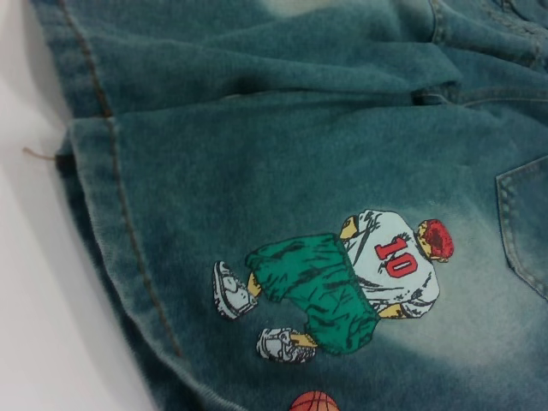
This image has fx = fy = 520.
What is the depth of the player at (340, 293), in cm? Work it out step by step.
True size ≈ 5.4 cm
Edges: (320, 234), (359, 346)
Size in pixels = √((359 - 320)² + (346 - 234)²) = 119 px
Distance = focal length × true size / size in pixels = 520 × 5.4 / 119 = 23.6 cm
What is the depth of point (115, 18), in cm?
24.6
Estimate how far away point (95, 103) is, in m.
0.207
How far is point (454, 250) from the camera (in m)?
0.291
